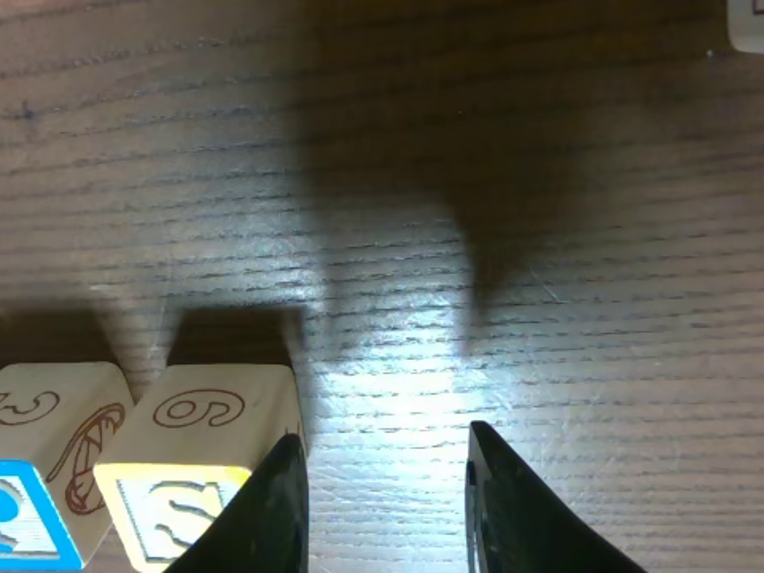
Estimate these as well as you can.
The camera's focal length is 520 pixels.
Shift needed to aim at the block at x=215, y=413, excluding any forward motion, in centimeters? 3.0 left, 0.7 up
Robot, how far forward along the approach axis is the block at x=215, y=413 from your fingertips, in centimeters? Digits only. 0.9
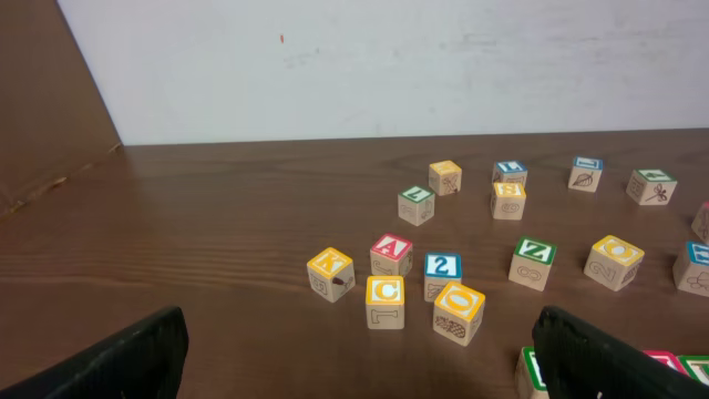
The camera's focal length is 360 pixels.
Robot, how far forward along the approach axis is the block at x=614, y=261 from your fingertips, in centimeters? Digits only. 16.9
